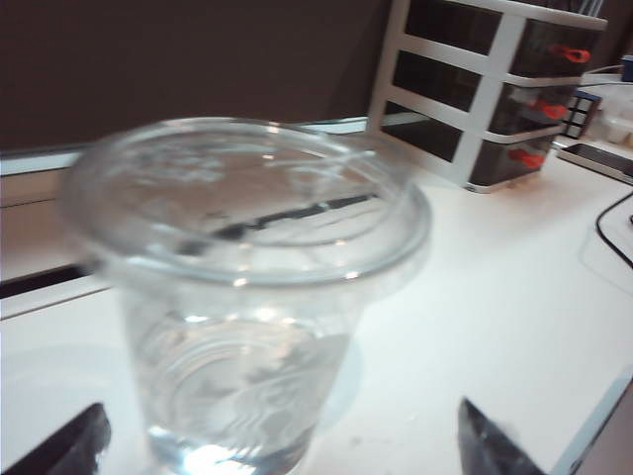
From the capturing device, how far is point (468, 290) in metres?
0.284

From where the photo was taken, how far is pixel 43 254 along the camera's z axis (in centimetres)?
24.9

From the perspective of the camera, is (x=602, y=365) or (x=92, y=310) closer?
(x=92, y=310)

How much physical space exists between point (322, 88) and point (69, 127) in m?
0.228

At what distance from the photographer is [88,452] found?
8.9 cm

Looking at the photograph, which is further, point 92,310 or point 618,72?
point 618,72

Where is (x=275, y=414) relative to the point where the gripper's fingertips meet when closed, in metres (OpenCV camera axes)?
(-0.005, 0.011, 0.031)

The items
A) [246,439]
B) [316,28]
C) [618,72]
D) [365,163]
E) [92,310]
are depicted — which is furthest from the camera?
[618,72]

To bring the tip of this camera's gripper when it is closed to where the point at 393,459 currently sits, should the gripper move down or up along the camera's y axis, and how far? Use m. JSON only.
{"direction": "down", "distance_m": 0.047}

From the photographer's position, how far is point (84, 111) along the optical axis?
0.320 metres

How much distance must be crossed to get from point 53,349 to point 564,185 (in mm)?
485

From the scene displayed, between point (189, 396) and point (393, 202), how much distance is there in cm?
28.6

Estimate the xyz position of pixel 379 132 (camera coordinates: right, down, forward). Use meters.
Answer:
(0.059, -0.116, 0.490)

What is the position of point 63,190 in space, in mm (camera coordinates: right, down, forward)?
(-176, -33, 304)

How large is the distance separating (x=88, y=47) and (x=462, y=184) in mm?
324

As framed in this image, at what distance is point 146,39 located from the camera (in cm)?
32.0

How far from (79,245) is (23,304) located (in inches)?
2.07

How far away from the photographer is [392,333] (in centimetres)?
23.7

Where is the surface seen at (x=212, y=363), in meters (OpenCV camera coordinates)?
(-0.029, 0.032, 0.114)

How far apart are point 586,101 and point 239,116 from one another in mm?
519

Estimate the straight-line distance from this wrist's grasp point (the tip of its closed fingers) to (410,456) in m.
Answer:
0.104

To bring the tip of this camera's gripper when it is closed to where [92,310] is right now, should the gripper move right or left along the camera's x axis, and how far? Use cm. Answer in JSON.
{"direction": "left", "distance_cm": 10.3}

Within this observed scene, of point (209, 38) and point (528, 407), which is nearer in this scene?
point (528, 407)

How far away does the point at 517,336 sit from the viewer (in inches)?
9.91

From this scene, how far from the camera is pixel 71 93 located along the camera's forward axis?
1.010ft

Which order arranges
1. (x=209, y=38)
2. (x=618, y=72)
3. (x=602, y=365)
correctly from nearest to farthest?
1. (x=602, y=365)
2. (x=209, y=38)
3. (x=618, y=72)

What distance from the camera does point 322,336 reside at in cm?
22.4
